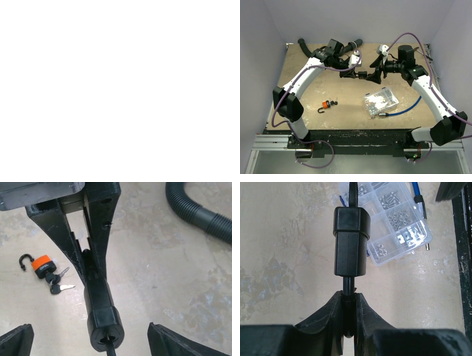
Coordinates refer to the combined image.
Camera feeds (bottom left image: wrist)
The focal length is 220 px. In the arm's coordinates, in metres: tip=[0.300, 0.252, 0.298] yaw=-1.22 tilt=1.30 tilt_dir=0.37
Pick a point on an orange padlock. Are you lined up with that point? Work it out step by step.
Orange padlock: at (43, 265)
Where the gripper would land if lowered vertically: (94, 353)
Error right in the picture ~ -0.122 m
Error up in the picture ~ 0.240 m
Picture right, in the arm's axes = (cos(yaw), sin(yaw)) = (cos(-1.22), sin(-1.22)) = (0.344, -0.939)
Picture up, in the arm's axes = (-sin(yaw), cos(yaw)) = (0.939, 0.344)
Move = error right * picture right + error up * picture up = -0.122 * (0.344, -0.939) + 0.240 * (0.939, 0.344) = (0.183, 0.197) m
Goal = tip + move = (0.300, 0.252) + (0.183, 0.197) = (0.483, 0.449) m
Distance to move = sqrt(0.183**2 + 0.197**2) = 0.269 m
Lined up (within 0.02 m)? 0.269 >= 0.02, so no
